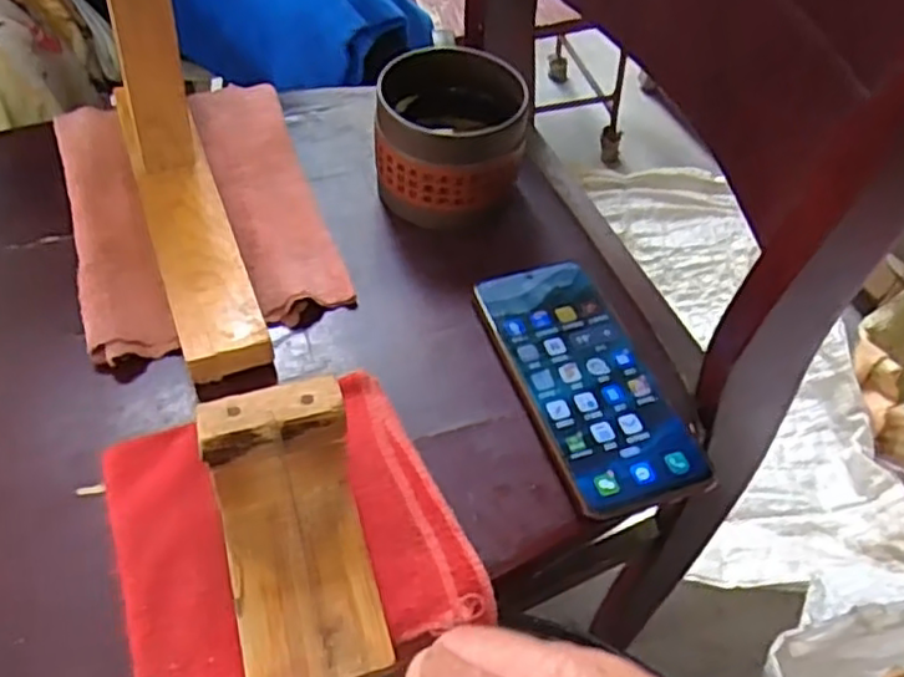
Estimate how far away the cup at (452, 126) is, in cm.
51.7
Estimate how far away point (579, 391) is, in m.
0.441
